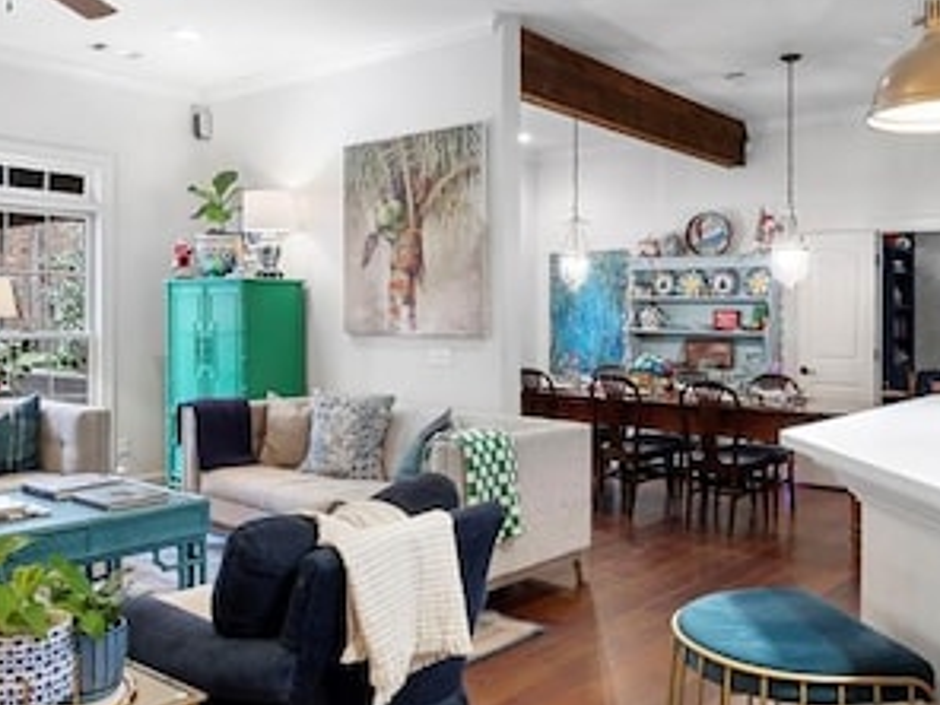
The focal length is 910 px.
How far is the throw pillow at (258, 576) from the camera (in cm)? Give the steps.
Opposite edges: (278, 515), (245, 638)
True size ≈ 31.2 cm
Size in pixels = √((278 − 245)² + (638 − 515)²) = 127 px
Distance = focal length × true size / size in pixels = 910 × 31.2 / 127 = 223.6 cm
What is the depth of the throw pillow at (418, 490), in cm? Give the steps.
Opposite edges: (375, 497), (458, 489)
True size ≈ 24.2 cm
Size in pixels = √((458 − 375)² + (497 − 489)²) = 83 px
Distance = focal length × true size / size in pixels = 910 × 24.2 / 83 = 265.3 cm
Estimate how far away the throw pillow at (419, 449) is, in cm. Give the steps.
Opposite edges: (446, 409), (401, 479)
True size ≈ 39.0 cm
Size in pixels = √((446 − 401)² + (479 − 409)²) = 83 px
Distance = focal length × true size / size in pixels = 910 × 39.0 / 83 = 427.6 cm
